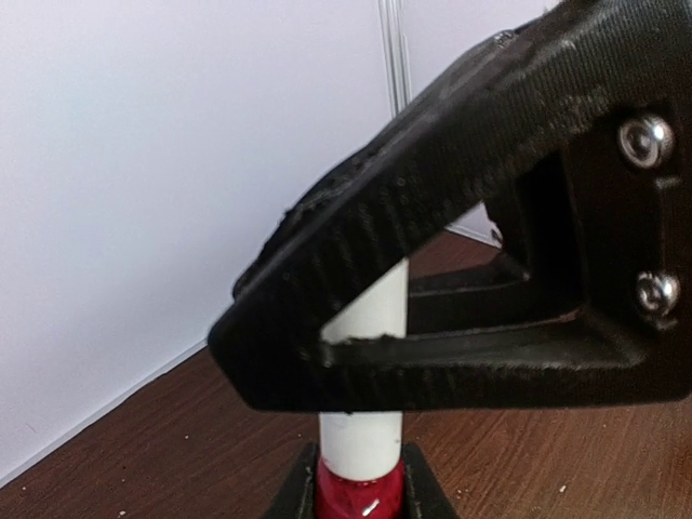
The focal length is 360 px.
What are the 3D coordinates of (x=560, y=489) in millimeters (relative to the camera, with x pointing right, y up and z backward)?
(217, -232, -296)

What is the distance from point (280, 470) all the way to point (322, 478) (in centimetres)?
35.5

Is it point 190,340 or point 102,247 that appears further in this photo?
point 190,340

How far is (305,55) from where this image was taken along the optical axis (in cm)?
54.3

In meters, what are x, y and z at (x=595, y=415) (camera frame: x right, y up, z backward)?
(0.293, -0.178, -0.356)

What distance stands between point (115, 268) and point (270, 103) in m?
0.347

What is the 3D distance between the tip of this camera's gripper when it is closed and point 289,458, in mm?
337

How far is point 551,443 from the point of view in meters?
0.343

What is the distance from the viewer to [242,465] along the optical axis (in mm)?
373

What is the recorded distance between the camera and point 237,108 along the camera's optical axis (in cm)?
49.7

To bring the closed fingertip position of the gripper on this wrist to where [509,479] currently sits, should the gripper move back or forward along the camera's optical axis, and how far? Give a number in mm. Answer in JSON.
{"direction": "forward", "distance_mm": 228}

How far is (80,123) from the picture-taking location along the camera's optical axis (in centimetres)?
34.3

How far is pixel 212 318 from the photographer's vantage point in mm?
577

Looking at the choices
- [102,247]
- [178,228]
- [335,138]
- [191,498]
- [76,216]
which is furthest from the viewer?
[335,138]

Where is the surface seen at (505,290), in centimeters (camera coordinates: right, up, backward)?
(3.2, -0.4, -7.4)

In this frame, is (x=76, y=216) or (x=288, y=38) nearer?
(x=76, y=216)

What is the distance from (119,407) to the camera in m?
0.452

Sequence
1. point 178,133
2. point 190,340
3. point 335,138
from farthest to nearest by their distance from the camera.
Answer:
point 335,138, point 190,340, point 178,133

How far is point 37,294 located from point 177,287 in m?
0.220

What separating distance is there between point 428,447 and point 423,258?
0.375m

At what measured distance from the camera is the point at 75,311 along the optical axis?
1.327 ft

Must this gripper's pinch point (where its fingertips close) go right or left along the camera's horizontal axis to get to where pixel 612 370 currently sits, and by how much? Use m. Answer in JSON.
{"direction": "right", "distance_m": 0.039}

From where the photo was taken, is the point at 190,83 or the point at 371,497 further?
the point at 190,83

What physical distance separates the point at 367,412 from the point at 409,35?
2.527 ft

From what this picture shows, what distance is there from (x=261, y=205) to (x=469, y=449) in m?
0.474

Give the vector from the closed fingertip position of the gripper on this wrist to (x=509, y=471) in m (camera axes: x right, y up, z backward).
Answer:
(0.165, -0.164, -0.235)

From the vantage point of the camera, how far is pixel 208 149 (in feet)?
1.598
